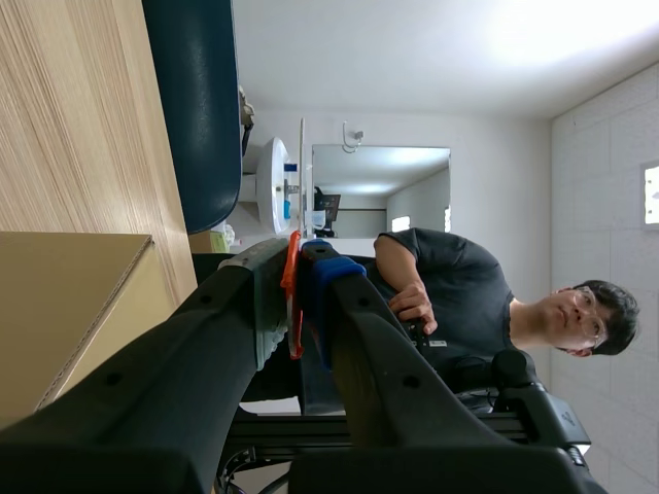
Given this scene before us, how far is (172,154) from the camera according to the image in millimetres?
537

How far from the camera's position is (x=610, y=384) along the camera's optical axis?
233.6cm

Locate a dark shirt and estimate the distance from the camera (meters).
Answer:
[453,289], 1.076 meters

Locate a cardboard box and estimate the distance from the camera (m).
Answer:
[72, 310], 0.149 m

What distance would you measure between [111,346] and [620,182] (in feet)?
8.99

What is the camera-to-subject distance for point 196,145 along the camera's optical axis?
0.55 meters

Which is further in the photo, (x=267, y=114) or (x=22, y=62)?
(x=267, y=114)

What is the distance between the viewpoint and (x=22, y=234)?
18.8 cm

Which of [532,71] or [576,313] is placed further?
[532,71]

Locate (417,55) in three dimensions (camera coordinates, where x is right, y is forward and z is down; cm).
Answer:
(42.6, 208.6, -98.8)

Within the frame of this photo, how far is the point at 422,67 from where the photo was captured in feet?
7.25

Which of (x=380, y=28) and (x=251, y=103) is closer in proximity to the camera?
(x=380, y=28)

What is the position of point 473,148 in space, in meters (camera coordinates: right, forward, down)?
(0.990, 2.897, -0.692)

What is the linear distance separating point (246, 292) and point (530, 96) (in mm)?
2879

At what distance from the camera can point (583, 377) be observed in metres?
2.57

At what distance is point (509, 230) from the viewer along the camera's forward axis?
114.41 inches

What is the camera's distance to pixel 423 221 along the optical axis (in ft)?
10.84

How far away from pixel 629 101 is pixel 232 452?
2596mm

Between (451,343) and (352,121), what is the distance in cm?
214.1
